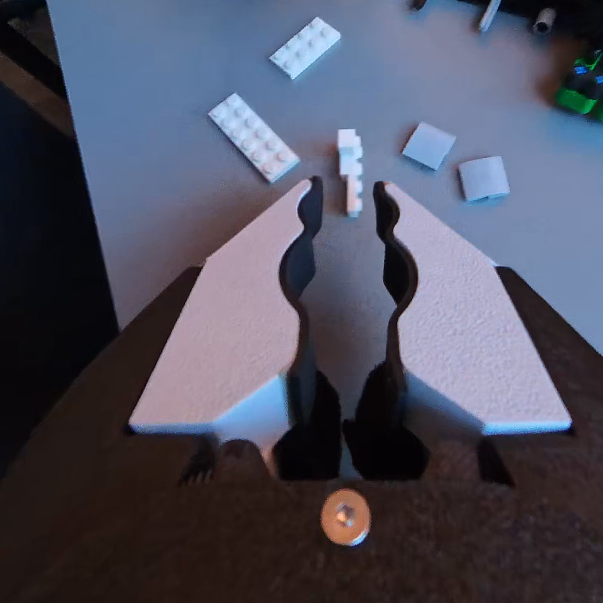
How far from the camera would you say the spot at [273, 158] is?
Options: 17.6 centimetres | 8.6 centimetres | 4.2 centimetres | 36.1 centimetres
17.6 centimetres
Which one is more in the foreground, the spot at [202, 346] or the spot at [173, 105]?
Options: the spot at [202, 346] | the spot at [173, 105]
the spot at [202, 346]
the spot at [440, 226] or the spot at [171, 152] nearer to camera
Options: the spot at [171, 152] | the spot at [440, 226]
the spot at [440, 226]
